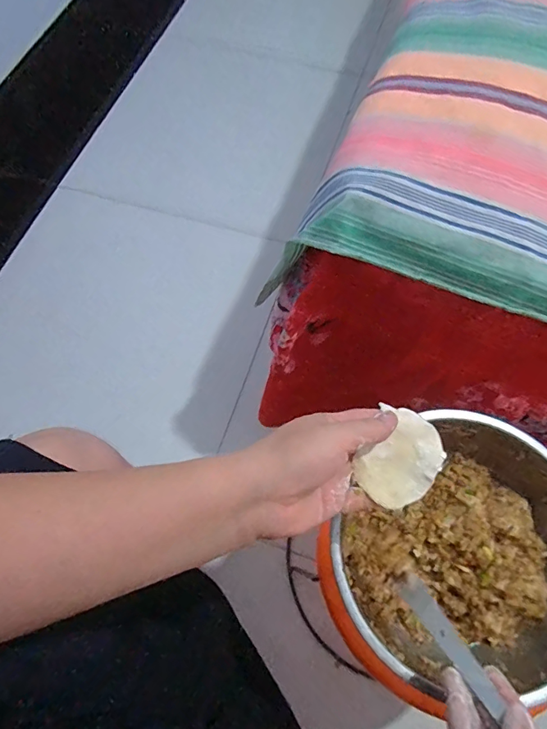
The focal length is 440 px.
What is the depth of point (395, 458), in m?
0.314
